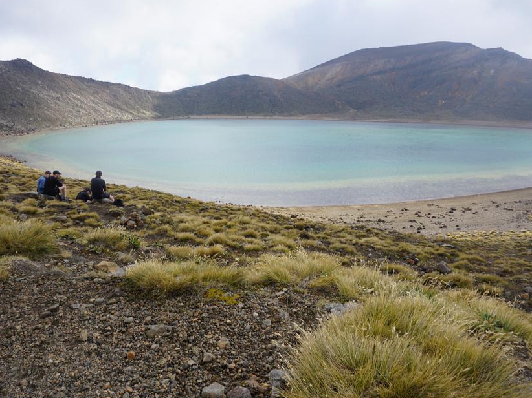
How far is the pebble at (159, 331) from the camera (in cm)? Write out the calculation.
Edge pixels: (146, 332), (172, 328)
Physical size ≈ 26.0 cm
Size in pixels = √((172 − 146)² + (332 − 328)²) = 26 px
Focal length ≈ 300 px
Distance from the camera = focal length × physical size ÷ size in pixels = 300 × 26.0 ÷ 26 = 300.0 cm
